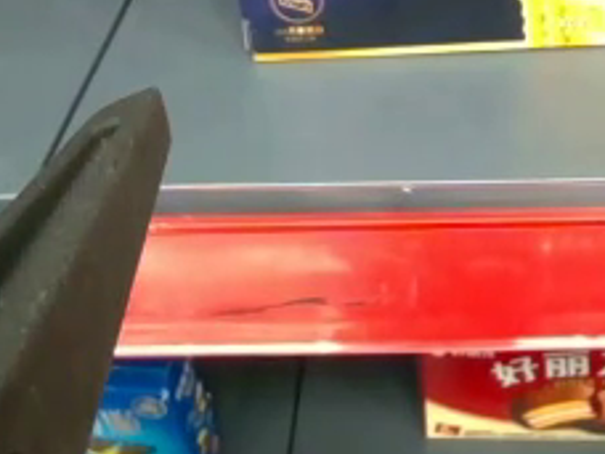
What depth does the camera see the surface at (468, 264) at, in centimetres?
24.3cm
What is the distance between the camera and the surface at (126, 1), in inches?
13.0in
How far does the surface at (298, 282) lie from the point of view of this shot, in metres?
0.252m
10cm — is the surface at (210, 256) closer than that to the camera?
No
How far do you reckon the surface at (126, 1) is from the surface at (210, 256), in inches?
5.0in
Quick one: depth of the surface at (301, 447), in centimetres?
67.6cm
